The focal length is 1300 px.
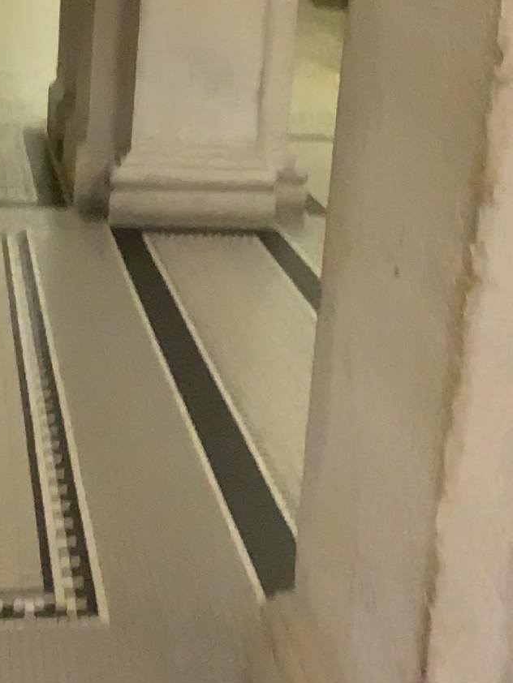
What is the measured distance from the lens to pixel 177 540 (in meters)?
2.88

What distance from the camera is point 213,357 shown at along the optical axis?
13.1ft

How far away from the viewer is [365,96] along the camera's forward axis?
1744 mm

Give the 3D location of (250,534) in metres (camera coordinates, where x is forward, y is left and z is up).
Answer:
(2.95, 0.02, -0.42)

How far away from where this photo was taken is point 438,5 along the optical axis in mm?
1493

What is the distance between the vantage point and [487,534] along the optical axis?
61.4 inches

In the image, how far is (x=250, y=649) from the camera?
236cm

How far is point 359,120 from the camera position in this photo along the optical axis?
1773 millimetres

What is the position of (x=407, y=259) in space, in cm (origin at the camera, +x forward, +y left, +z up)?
(162, -19, 10)

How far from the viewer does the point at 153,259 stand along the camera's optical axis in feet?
16.0

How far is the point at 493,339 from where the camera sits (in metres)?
1.47

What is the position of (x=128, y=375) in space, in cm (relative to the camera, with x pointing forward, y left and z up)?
(376, 37, -10)
